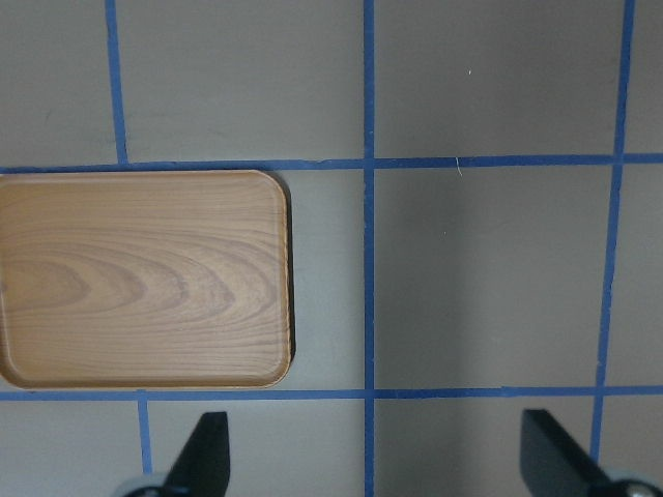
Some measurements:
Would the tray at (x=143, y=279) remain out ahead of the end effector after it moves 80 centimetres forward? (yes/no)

No

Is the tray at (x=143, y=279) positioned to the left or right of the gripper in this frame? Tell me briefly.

The side of the gripper that the tray at (x=143, y=279) is on is the left.

